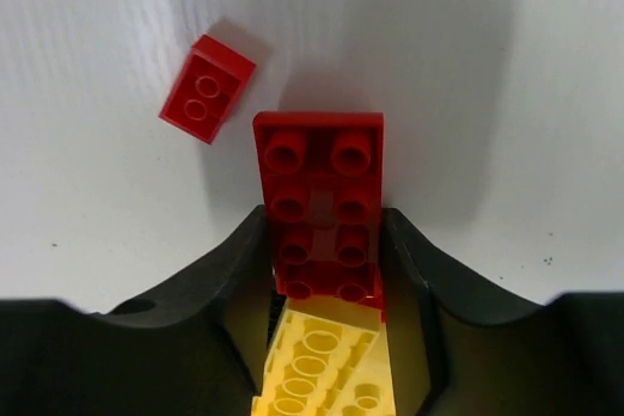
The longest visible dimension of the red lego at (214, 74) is 2.6 cm.
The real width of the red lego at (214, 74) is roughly 1.5 cm.
